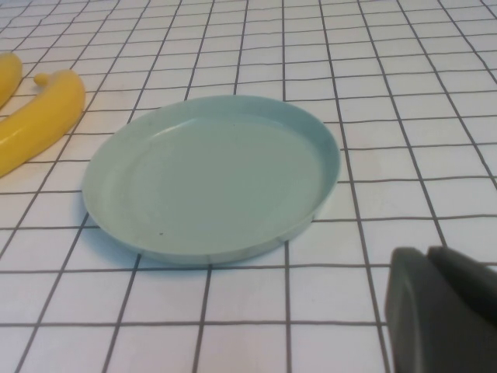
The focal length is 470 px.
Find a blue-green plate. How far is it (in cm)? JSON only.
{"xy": [210, 175], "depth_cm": 36.6}
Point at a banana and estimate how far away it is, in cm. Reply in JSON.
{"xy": [39, 120], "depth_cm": 40.4}
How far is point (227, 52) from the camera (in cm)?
53.4
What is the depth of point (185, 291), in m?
0.290
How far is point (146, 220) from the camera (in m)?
0.336
